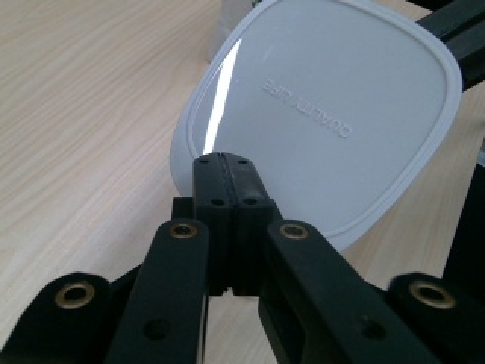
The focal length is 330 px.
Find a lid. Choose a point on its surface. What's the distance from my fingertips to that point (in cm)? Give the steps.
Where the fingertips would meet: at (226, 204), depth ≈ 11.4 cm
Lid: at (326, 94), depth ≈ 9.9 cm
Ahead = object depth - fingertip depth = 9.9 - 11.4 = -1.5 cm
Right of the fingertips ≈ 2.9 cm
Down from the fingertips ≈ -3.4 cm
Straight-line distance = √(ahead² + right² + down²) = √((-1.5)² + 2.9² + (-3.4)²) = 4.7 cm
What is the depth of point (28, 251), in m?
0.21
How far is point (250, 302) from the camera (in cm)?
20.5
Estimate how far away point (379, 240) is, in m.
0.23
